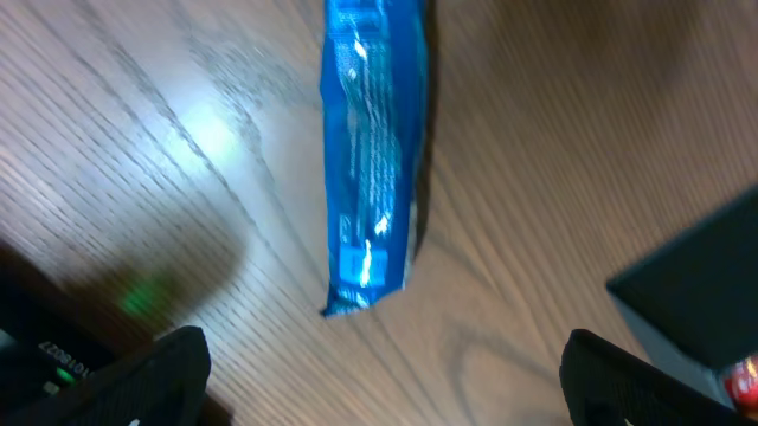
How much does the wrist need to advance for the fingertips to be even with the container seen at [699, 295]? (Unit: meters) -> 0.108 m
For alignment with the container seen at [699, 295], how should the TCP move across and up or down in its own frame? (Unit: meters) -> right 0.185 m and down 0.067 m
